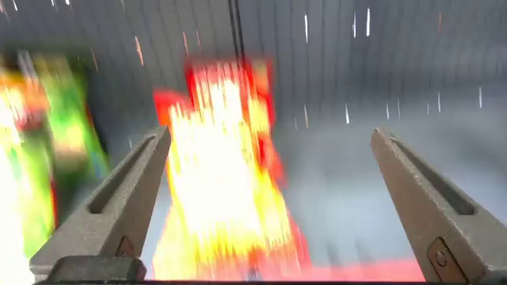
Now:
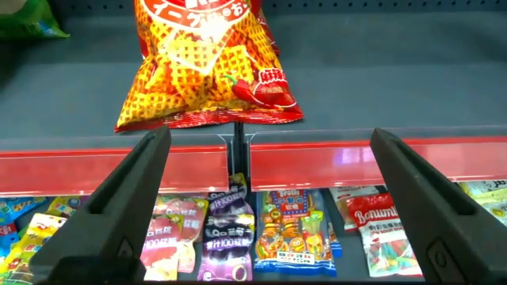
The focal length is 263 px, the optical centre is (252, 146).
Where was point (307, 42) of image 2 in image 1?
[309, 158]
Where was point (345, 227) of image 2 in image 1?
out of view
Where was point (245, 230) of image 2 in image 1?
out of view
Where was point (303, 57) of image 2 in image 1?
[306, 176]
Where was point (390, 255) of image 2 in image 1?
out of view
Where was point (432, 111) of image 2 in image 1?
hidden
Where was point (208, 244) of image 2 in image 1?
out of view
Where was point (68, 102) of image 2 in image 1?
hidden
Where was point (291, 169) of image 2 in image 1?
out of view
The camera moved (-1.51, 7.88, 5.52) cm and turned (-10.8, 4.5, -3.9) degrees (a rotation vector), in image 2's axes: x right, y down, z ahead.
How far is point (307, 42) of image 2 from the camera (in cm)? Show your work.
Match in image 1: (309, 158)
Lens distortion: small
With the camera's turn undone = (309, 158) rotated by (10.8, -4.5, 3.9) degrees = (289, 112)
Parallax in y = 112 - 42 = 70 px
Pixels from centre = 112 - 146 = -34 px
Depth = (focal length × move down - pixels from centre × move ahead) / parallax = (263 × 7.88 - (-34) × 5.52) / 70 = (2072.44 - (-187.68)) / 70 = 2260.12 / 70 = 32.3 cm
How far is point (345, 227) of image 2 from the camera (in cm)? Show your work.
Match in image 1: out of view, so can't triangulate
Estimated depth ≈ 54.3 cm
